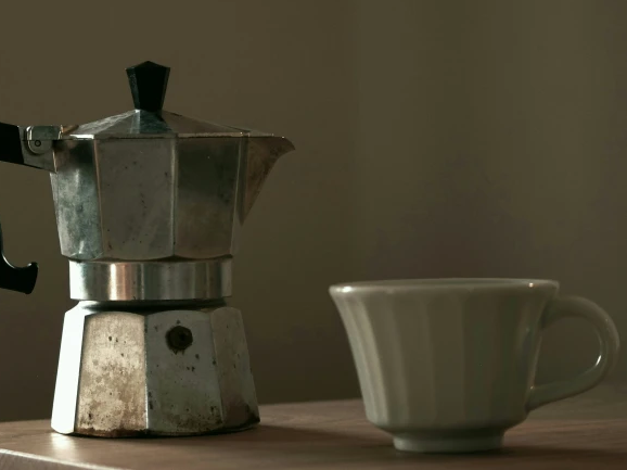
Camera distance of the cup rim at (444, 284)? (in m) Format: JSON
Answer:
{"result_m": 0.698}
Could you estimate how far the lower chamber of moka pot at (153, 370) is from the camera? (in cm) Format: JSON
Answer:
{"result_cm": 79.7}
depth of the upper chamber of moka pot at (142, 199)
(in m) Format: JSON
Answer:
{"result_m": 0.803}
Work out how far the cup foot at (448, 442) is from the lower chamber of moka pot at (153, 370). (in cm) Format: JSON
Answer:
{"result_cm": 15.4}
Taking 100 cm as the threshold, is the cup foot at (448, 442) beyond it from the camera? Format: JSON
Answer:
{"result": false}
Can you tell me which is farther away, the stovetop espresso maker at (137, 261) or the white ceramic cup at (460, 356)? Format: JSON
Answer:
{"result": "stovetop espresso maker"}
